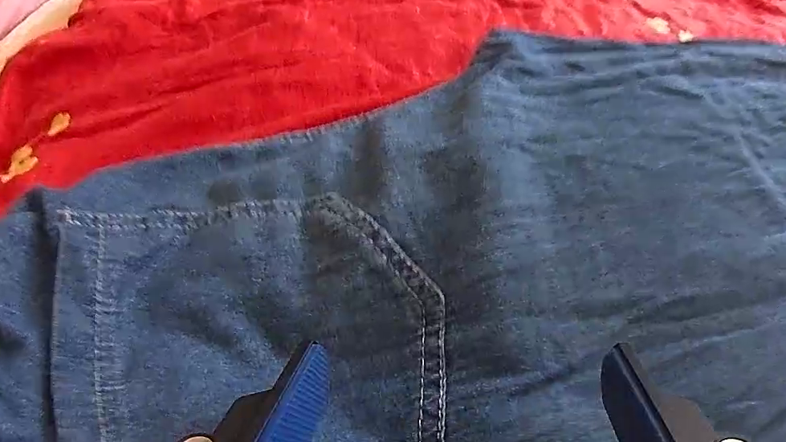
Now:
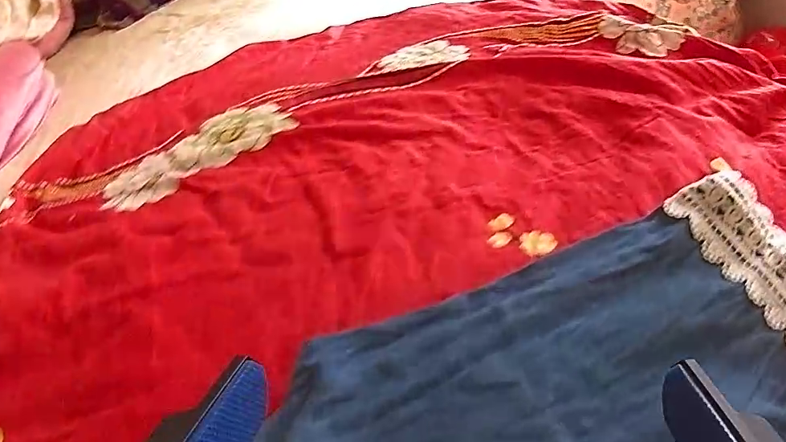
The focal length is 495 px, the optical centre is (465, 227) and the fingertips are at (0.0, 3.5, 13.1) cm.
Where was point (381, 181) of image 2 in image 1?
out of view
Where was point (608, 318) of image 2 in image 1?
[769, 87]
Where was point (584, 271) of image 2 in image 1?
[744, 52]
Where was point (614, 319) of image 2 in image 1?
[774, 89]
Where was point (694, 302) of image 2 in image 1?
out of view
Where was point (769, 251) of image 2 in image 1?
out of view
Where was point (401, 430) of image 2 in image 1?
[595, 103]
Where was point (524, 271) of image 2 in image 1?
[691, 43]
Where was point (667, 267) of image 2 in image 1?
out of view
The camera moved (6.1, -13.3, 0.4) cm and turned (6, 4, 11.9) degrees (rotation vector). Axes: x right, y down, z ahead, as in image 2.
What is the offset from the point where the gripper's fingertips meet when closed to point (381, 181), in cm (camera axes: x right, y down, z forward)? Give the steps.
In image 1: out of view, so can't triangulate
Depth by eye ≈ 36.5 cm
Right of the camera ≈ -6.3 cm
Down from the camera ≈ -3.5 cm
From the fingertips = (right, down, depth) − fingertips = (-6.3, -3.5, 36.5) − (0.0, 3.5, 13.1) = (-6.3, -7.0, 23.4) cm
Is that point where the fingertips would close? no
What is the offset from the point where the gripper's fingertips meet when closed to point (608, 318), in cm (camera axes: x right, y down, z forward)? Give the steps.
In image 1: (769, 87)
Lens distortion: too large to triangulate
Depth by eye ≈ 24.7 cm
Right of the camera ≈ 7.5 cm
Down from the camera ≈ 4.7 cm
From the fingertips = (right, down, depth) − fingertips = (7.5, 4.7, 24.7) − (0.0, 3.5, 13.1) = (7.5, 1.2, 11.6) cm
Is that point where the fingertips would close? no
